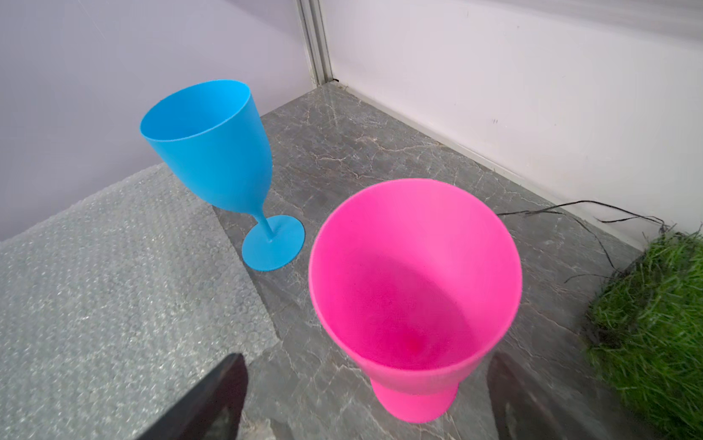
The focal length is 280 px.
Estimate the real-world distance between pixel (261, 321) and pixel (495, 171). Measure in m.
0.325 metres
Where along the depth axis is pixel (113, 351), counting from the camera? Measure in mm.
289 millimetres
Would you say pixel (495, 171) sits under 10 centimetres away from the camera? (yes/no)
no
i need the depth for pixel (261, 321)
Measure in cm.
28.3 centimetres
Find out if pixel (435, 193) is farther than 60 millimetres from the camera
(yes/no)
yes
